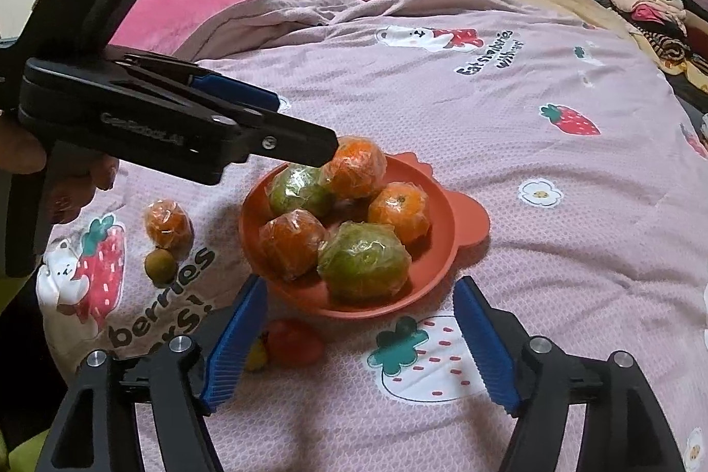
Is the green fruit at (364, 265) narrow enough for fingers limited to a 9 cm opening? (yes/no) yes
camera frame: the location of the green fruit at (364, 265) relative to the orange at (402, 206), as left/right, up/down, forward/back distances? 2 cm to the left; 3 cm down; 3 cm back
